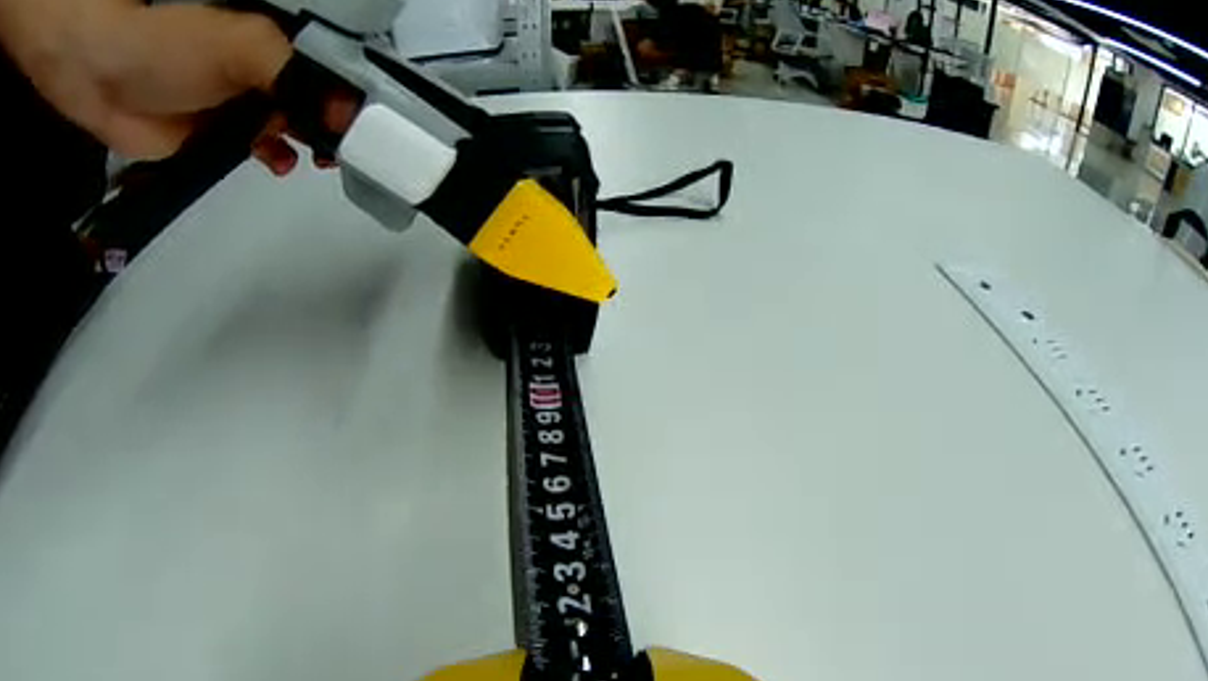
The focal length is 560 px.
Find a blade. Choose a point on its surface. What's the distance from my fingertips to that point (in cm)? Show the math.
Where the fingertips would meet: at (609, 643), depth ≈ 12.5 cm
Blade: at (552, 502), depth ≈ 15.1 cm
Ahead = object depth − fingertip depth = 15.1 − 12.5 = 2.6 cm
Right of the fingertips ≈ -1.5 cm
Down from the fingertips ≈ -3.0 cm
Straight-line distance = √(ahead² + right² + down²) = √(2.6² + (-1.5)² + (-3.0)²) = 4.2 cm
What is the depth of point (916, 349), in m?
0.23
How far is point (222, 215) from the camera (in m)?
0.36
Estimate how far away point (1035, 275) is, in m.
0.30
